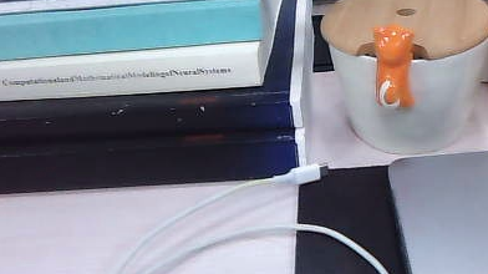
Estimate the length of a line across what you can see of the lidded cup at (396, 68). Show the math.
Real span ~ 8.6 cm
Opposite edges: (335, 68), (481, 68)
Span in pixels = 481 - 335 = 146 px
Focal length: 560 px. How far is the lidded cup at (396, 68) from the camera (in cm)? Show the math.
Distance from the camera = focal length * real span / span in pixels = 560 * 8.6 / 146 = 33.0 cm
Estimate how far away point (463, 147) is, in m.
0.364
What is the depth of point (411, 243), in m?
0.269
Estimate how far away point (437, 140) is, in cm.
35.7
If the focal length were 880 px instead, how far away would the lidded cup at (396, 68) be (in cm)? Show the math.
Distance from the camera = focal length * real span / span in pixels = 880 * 8.6 / 146 = 51.8 cm
